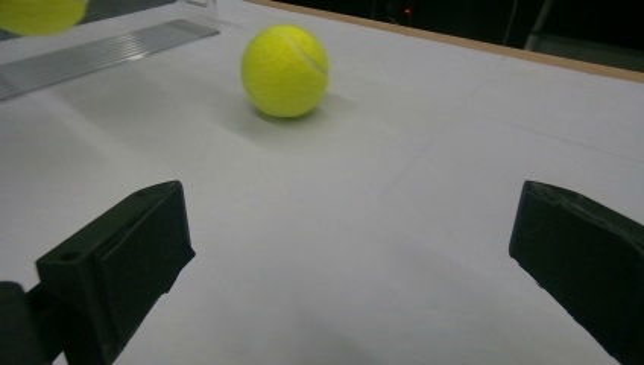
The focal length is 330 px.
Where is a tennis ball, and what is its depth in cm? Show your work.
Location: (284, 63)
Endpoints: (284, 25), (284, 116)
Apparent size = 116 - 25 = 91 px
Actual size: about 6.1 cm
Distance from the camera = focal length * actual size / apparent size = 330 * 6.1 / 91 = 22.1 cm
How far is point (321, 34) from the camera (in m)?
0.422
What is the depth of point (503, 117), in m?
0.259
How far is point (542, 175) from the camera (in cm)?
20.6
